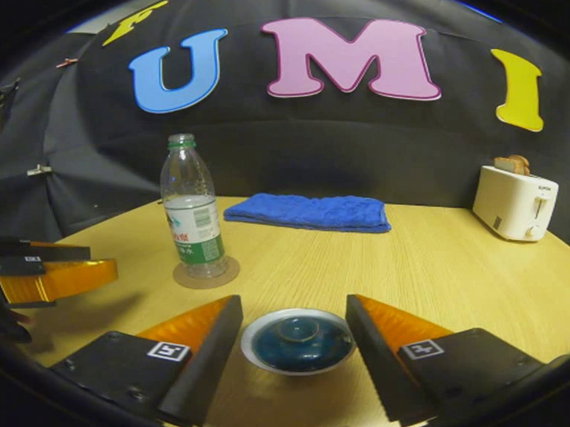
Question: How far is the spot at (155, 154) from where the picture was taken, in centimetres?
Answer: Around 57.8 centimetres.

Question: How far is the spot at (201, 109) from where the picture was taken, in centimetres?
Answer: Around 50.0 centimetres.

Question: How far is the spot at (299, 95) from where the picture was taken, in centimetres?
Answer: Around 43.0 centimetres.

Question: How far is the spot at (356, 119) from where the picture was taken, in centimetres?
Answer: Around 43.6 centimetres.

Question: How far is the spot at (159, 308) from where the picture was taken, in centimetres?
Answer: Around 21.2 centimetres.

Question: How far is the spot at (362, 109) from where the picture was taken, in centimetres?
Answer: Around 41.9 centimetres.

